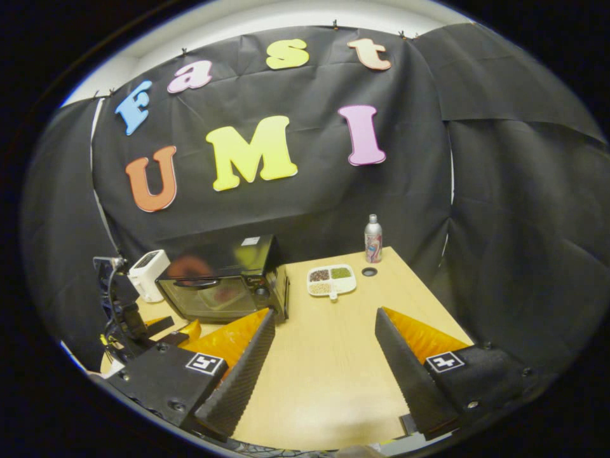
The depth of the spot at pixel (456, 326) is 14 in.
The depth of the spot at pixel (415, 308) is 18 in.
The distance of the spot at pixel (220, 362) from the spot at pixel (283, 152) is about 32 in.
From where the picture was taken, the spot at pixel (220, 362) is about 3 in away.
